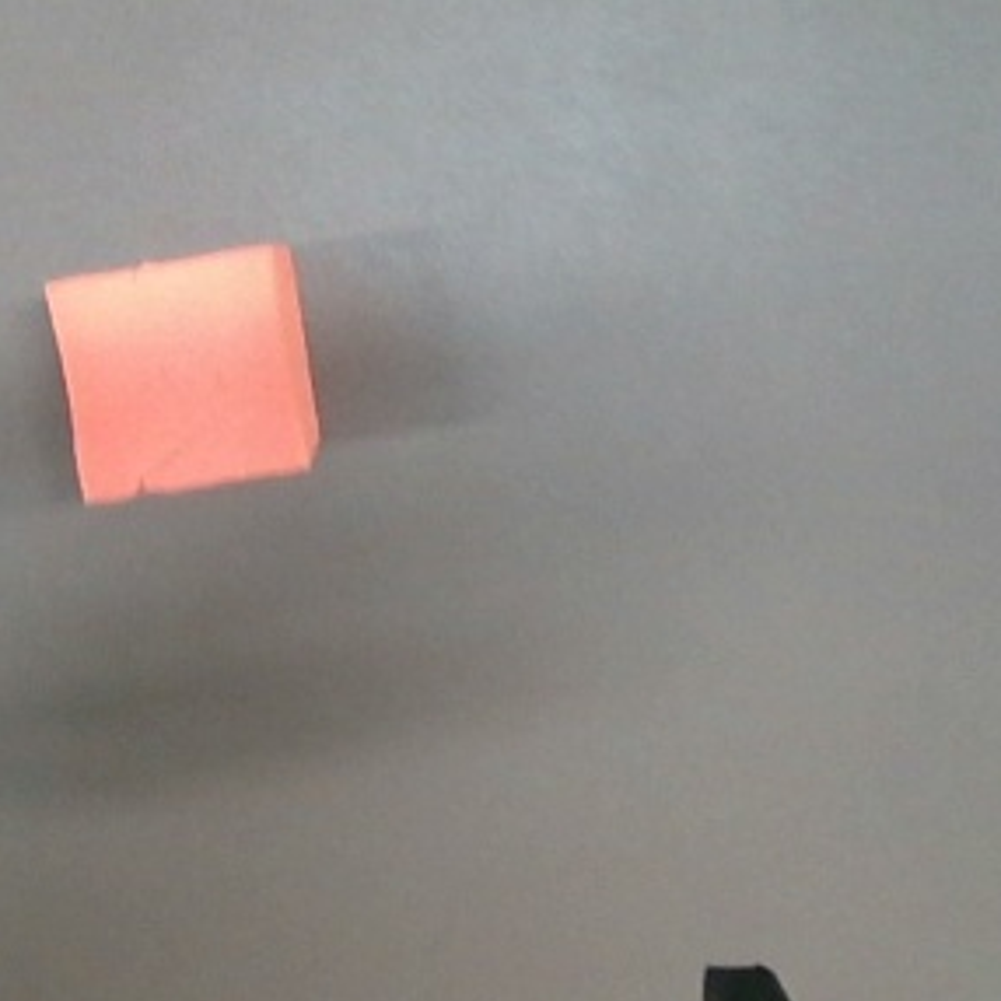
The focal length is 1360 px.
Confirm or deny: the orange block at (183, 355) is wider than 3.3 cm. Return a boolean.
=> True
